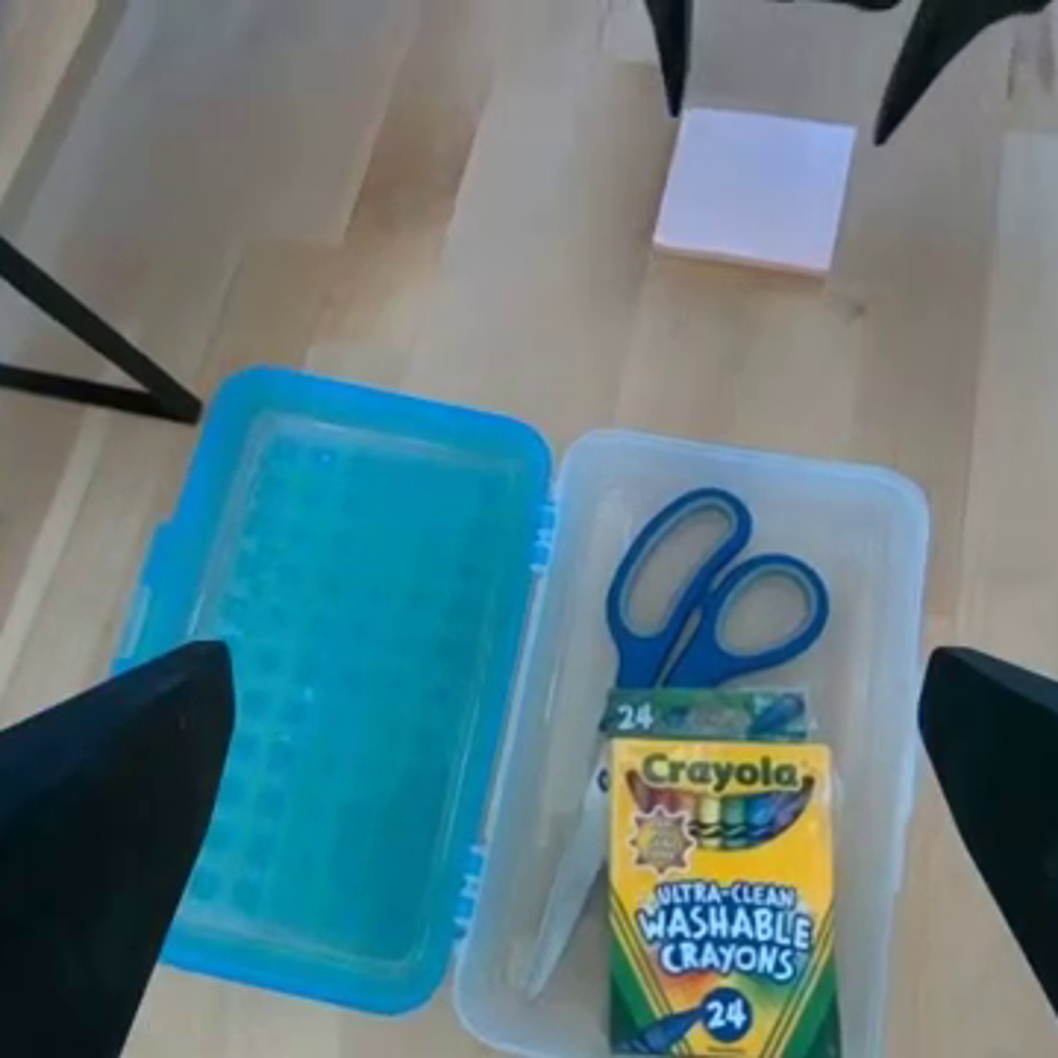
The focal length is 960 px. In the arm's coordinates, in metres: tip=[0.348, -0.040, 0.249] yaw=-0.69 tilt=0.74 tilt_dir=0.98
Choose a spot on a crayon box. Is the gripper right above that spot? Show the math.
Crayon box: pixel (724, 974)
Spot straight below the gripper: (585, 856)
Error right in the image ≈ 0.041 m
Error up in the image ≈ -0.037 m
Image right, in the arm's axes = (cos(yaw), sin(yaw)) = (cos(-0.69), sin(-0.69)) = (0.771, -0.637)
Image up, in the arm's axes = (-sin(yaw), cos(yaw)) = (0.637, 0.771)
Move = error right * image right + error up * image up = 0.041 * (0.771, -0.637) + (-0.037) * (0.637, 0.771) = (0.008, -0.055) m
New position = tip + move = (0.348, -0.040) + (0.008, -0.055) = (0.356, -0.095) m
Distance to move = sqrt(0.008^2 + (-0.055)^2) = 0.056 m
Lined up (within 0.02 m)? 0.056 >= 0.02, so no
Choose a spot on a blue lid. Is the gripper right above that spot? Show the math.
Blue lid: pixel (345, 542)
Spot straight below the gripper: (585, 856)
Error right in the image ≈ -0.091 m
Error up in the image ≈ 0.122 m
Image right, in the arm's axes = (cos(yaw), sin(yaw)) = (cos(-0.69), sin(-0.69)) = (0.771, -0.637)
Image up, in the arm's axes = (-sin(yaw), cos(yaw)) = (0.637, 0.771)
Move = error right * image right + error up * image up = -0.091 * (0.771, -0.637) + 0.122 * (0.637, 0.771) = (0.008, 0.152) m
New position = tip + move = (0.348, -0.040) + (0.008, 0.152) = (0.356, 0.112) m
Distance to move = sqrt(0.008^2 + 0.152^2) = 0.152 m
Lined up (within 0.02 m)? 0.152 >= 0.02, so no
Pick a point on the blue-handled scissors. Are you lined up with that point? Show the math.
Blue-handled scissors: pixel (677, 656)
Spot straight below the gripper: (585, 856)
Error right in the image ≈ 0.037 m
Error up in the image ≈ 0.071 m
Image right, in the arm's axes = (cos(yaw), sin(yaw)) = (cos(-0.69), sin(-0.69)) = (0.771, -0.637)
Image up, in the arm's axes = (-sin(yaw), cos(yaw)) = (0.637, 0.771)
Move = error right * image right + error up * image up = 0.037 * (0.771, -0.637) + 0.071 * (0.637, 0.771) = (0.074, 0.031) m
New position = tip + move = (0.348, -0.040) + (0.074, 0.031) = (0.422, -0.009) m
Distance to move = sqrt(0.074^2 + 0.031^2) = 0.080 m
Lined up (within 0.02 m)? 0.080 >= 0.02, so no
